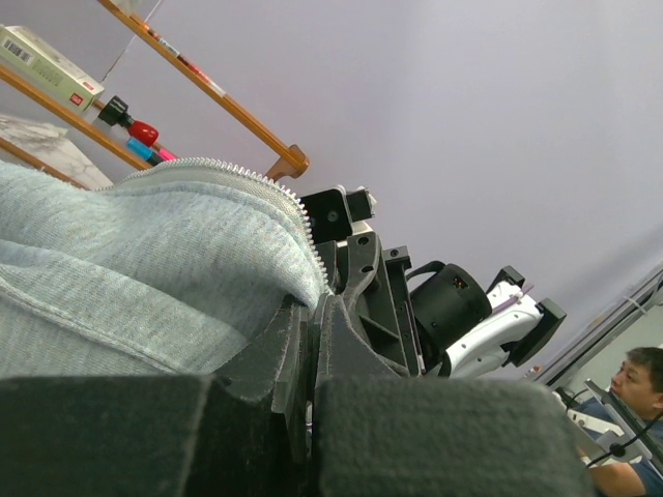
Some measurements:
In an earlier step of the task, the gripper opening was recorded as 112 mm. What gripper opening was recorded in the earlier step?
The recorded gripper opening was 112 mm.
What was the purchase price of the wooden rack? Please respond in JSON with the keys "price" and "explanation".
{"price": null, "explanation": "The purchase price cannot be determined from the photograph."}
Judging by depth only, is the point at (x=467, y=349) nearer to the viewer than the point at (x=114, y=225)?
no
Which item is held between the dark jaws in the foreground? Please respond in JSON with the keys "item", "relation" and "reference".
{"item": "light-coloured fabric item with a zipper", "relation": "between", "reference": "dark gripper jaws"}
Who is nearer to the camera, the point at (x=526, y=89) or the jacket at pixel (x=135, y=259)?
the jacket at pixel (x=135, y=259)
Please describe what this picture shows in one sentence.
A dark gripper holds a pale, zippered piece of fabric in front of a plain wall, with a wooden rack at the upper left, a black and white robotic device behind it, and a person at the lower right.
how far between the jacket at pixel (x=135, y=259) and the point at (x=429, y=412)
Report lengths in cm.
12.0 cm
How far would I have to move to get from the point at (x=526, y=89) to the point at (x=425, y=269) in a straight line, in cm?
56.3 cm
